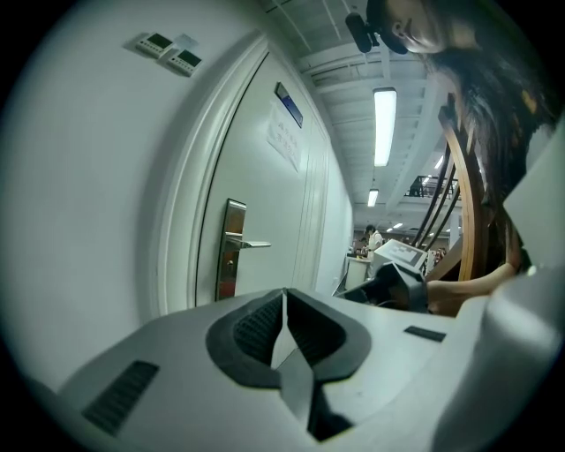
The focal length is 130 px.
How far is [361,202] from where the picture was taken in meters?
3.443

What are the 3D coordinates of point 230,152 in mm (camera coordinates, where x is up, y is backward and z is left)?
(224, -363, 161)

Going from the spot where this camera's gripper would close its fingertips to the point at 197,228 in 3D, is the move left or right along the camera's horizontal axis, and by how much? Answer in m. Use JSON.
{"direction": "left", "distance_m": 0.226}

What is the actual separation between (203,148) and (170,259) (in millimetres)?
273

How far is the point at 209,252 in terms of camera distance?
337 millimetres

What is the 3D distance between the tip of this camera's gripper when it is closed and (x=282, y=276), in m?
0.599

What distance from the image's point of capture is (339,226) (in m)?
1.985

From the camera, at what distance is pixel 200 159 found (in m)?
0.278

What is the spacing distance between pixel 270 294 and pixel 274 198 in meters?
0.501

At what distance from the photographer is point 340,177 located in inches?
73.92

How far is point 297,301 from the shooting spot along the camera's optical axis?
0.088 metres

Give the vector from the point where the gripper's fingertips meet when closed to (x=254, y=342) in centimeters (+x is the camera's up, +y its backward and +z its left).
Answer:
(-2.3, 4.2, 2.7)

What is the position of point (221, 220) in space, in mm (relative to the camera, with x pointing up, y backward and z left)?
(15, -362, 180)

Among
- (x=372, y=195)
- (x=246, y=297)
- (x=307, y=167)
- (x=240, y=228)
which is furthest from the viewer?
(x=372, y=195)

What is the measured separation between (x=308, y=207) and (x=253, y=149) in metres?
0.535

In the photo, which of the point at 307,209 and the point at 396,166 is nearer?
the point at 307,209

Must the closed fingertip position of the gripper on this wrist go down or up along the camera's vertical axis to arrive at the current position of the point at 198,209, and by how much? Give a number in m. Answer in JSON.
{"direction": "up", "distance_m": 0.093}

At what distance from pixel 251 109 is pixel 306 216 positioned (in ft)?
2.145

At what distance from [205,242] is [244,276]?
203 millimetres

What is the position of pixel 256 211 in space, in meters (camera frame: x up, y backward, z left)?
(0.051, -0.481, 0.100)

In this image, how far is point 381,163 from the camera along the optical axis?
4.989 feet

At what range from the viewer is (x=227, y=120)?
1.078ft

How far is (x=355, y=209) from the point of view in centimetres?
368.6

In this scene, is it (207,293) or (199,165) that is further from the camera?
(207,293)

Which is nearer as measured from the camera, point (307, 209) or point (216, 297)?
point (216, 297)

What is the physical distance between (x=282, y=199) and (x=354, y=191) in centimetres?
333.0

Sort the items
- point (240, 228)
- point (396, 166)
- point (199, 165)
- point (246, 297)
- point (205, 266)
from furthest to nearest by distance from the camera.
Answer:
1. point (396, 166)
2. point (240, 228)
3. point (205, 266)
4. point (199, 165)
5. point (246, 297)
